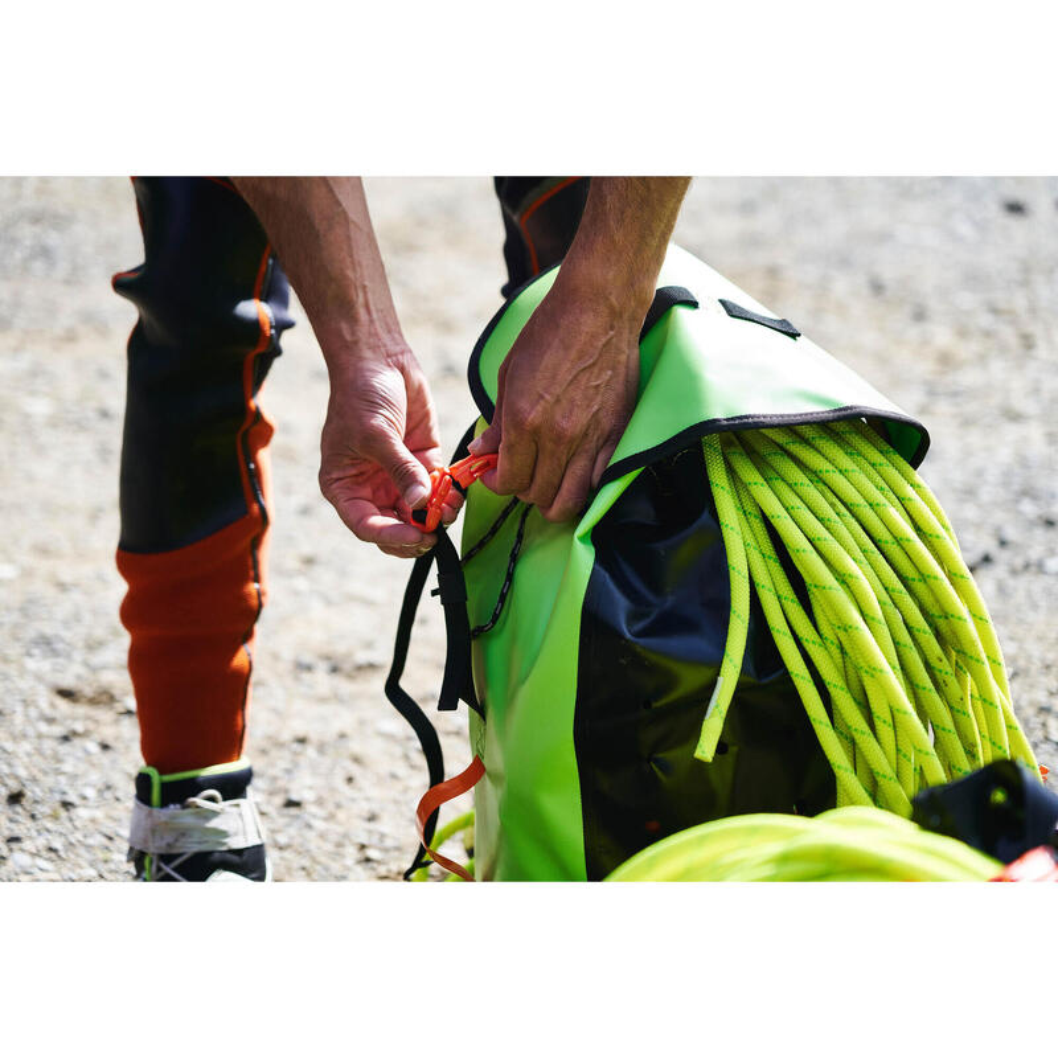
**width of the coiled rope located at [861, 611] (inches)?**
6.6

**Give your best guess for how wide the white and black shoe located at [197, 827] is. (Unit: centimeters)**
10.0

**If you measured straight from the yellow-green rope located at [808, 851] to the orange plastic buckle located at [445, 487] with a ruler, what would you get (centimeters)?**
36.2

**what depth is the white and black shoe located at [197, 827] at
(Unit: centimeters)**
133.5

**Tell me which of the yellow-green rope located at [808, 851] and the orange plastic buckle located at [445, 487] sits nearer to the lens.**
yellow-green rope

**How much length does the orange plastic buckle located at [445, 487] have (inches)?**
2.7

